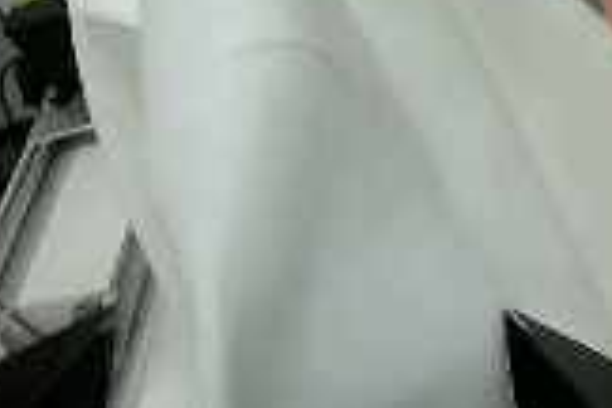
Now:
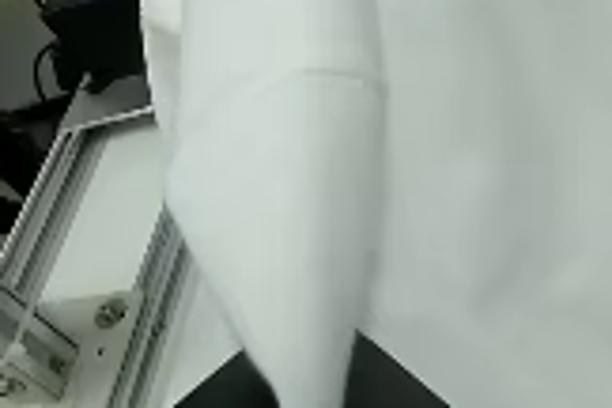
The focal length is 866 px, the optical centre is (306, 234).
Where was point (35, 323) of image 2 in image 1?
[13, 323]
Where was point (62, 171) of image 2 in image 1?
[32, 181]
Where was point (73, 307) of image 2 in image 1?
[49, 310]
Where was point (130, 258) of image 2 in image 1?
[102, 259]
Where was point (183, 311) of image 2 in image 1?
[156, 306]
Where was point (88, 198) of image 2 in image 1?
[59, 206]
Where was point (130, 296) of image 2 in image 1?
[105, 296]
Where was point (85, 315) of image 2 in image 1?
[61, 316]
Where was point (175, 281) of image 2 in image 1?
[148, 278]
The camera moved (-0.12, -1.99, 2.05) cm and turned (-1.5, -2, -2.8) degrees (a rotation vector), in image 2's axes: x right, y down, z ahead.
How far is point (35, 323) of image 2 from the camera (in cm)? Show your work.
In image 1: (13, 323)
Lens distortion: small
With the camera's turn undone = (13, 323) rotated by (1.5, 2, 2.8) degrees = (44, 286)
Disparity in y = 286 - 323 = -37 px
Pixels from centre = 286 - 234 = 52 px
Depth = (focal length * move down - pixels from centre * move ahead) / disparity = (866 * (-1.99) - 52 * 2.05) / (-37) = (-1723.34 - 106.6) / (-37) = -1829.94 / (-37) = 49.5 cm
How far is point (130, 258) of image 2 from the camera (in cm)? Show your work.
In image 1: (102, 259)
Lens distortion: small
With the camera's turn undone = (102, 259) rotated by (1.5, 2, 2.8) degrees = (133, 227)
Disparity in y = 227 - 258 = -31 px
Pixels from centre = 227 - 234 = -7 px
Depth = (focal length * move down - pixels from centre * move ahead) / disparity = (866 * (-1.99) - (-7) * 2.05) / (-31) = (-1723.34 - (-14.35)) / (-31) = -1708.99 / (-31) = 55.1 cm
